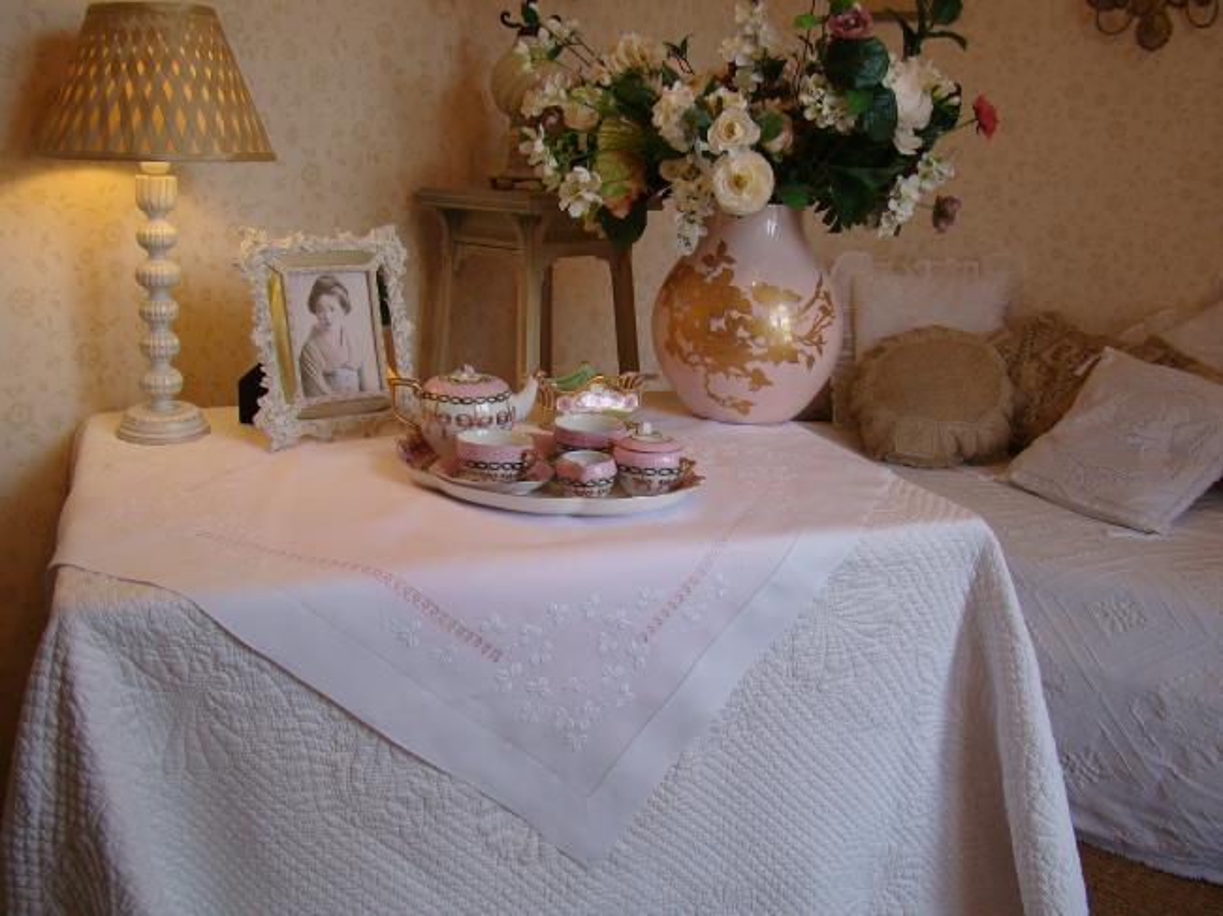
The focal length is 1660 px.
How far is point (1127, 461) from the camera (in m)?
2.73
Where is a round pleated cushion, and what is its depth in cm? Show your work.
Pixel: (932, 399)
Edges: (851, 397), (1011, 401)
Span in pixels = sqrt((1011 - 851)^2 + (401 - 397)^2) = 160 px
Actual span ≈ 28.5 cm
Distance from the camera = focal length * actual span / span in pixels = 1660 * 28.5 / 160 = 295.7 cm
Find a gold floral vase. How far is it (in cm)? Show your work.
Pixel: (747, 320)
Edges: (736, 422), (764, 207)
Span in pixels = sqrt((764 - 736)^2 + (422 - 207)^2) = 217 px
Actual span ≈ 30.1 cm
Distance from the camera = focal length * actual span / span in pixels = 1660 * 30.1 / 217 = 230.3 cm
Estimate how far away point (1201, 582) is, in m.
2.51
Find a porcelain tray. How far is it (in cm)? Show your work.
Pixel: (542, 493)
Edges: (411, 474), (682, 501)
Span in pixels = sqrt((682 - 411)^2 + (501 - 474)^2) = 272 px
Actual span ≈ 32.7 cm
Distance from the camera = focal length * actual span / span in pixels = 1660 * 32.7 / 272 = 199.6 cm
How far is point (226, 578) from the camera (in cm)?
180.2
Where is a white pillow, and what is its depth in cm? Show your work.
Pixel: (913, 303)
Edges: (845, 326), (1016, 271)
Span in pixels = sqrt((1016 - 845)^2 + (326 - 271)^2) = 180 px
Actual span ≈ 34.4 cm
Distance from the camera = focal length * actual span / span in pixels = 1660 * 34.4 / 180 = 317.2 cm
